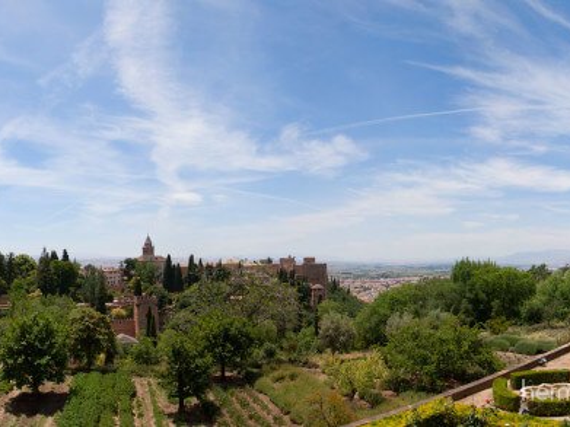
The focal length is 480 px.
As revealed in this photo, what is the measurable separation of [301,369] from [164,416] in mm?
7727

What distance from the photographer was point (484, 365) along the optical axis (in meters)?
17.1

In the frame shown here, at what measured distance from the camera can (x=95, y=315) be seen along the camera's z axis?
25.1m

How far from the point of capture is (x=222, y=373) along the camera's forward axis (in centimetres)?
2249

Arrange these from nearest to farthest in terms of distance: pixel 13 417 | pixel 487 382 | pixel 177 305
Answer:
pixel 487 382 < pixel 13 417 < pixel 177 305

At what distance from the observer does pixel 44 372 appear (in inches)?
715

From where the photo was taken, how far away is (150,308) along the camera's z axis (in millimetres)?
49750

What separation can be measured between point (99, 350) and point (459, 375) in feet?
57.4

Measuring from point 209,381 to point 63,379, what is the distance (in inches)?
250

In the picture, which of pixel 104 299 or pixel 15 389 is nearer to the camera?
pixel 15 389

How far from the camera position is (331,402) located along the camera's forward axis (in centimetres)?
1435

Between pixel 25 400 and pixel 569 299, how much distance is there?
32708 millimetres

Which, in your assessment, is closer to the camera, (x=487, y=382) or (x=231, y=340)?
(x=487, y=382)

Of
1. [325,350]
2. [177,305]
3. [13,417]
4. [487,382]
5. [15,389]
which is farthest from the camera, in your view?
[177,305]

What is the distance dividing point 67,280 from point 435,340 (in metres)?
65.3

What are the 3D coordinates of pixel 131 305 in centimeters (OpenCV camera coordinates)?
(-1911, 1143, 5754)

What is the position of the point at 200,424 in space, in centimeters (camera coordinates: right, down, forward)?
(-305, 752, 1684)

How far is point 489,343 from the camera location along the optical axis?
2111cm

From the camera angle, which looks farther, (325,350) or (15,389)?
(325,350)

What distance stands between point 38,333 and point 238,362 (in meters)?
9.21

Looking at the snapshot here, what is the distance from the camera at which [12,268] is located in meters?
73.0

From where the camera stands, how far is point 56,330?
1961 centimetres

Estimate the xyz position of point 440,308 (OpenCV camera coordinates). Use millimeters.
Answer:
(10184, 6365, 34570)
